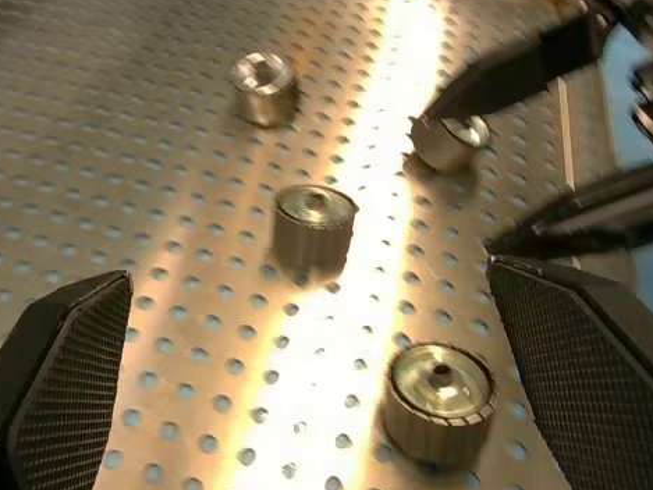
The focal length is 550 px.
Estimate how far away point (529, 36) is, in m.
0.219
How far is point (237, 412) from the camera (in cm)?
18.7
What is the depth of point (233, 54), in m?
0.310
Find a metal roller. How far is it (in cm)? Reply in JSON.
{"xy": [442, 397], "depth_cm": 17.1}
